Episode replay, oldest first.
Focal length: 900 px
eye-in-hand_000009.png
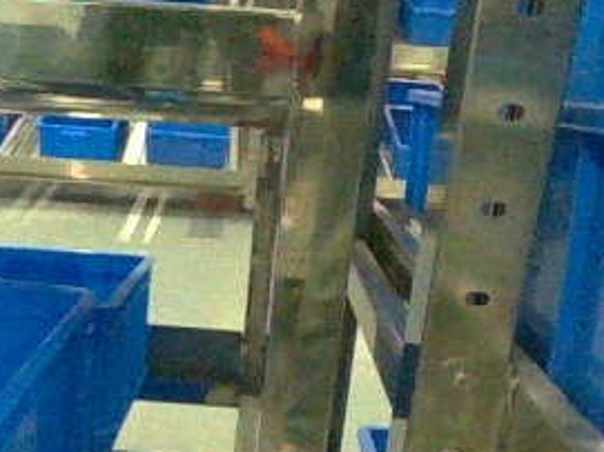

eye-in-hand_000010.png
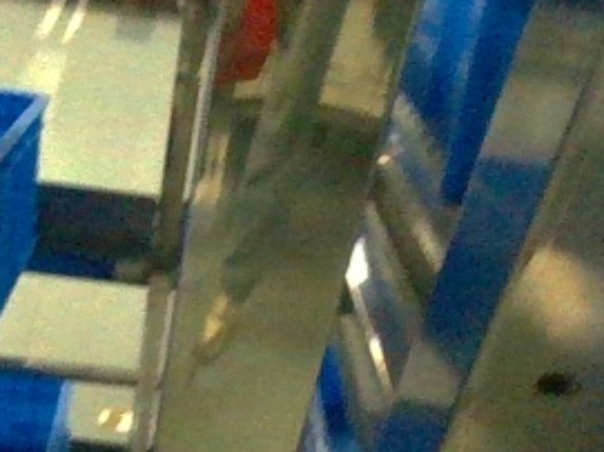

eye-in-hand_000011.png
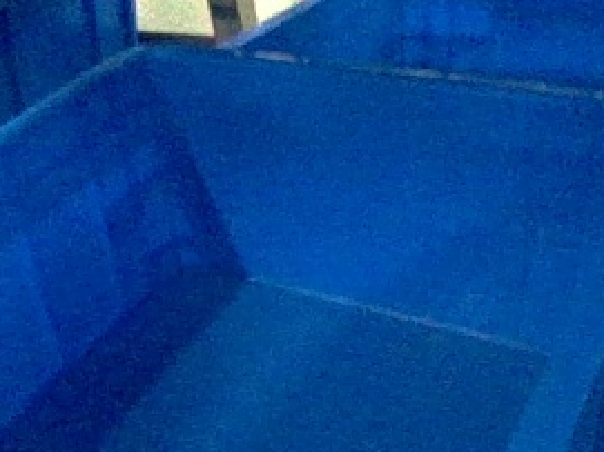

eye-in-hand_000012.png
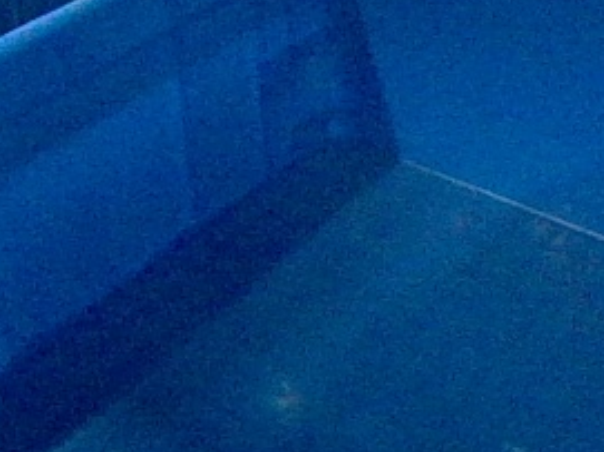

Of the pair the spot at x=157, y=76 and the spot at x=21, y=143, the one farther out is the spot at x=157, y=76.
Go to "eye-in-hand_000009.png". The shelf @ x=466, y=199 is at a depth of 475 millimeters.
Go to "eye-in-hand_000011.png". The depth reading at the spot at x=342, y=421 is 517 millimeters.
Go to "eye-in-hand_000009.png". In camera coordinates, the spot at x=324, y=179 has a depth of 448 millimeters.
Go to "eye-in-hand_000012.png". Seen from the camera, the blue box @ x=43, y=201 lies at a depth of 423 millimeters.
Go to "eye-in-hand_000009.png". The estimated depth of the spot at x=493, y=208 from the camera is 483 millimeters.
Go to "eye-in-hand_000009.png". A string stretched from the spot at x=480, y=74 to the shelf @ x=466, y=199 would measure 63 millimeters.
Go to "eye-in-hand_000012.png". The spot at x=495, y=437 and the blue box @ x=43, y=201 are 242 millimeters apart.
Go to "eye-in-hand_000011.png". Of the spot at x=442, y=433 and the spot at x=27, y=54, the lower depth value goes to the spot at x=442, y=433.
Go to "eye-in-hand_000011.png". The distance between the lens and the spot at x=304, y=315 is 596 millimeters.
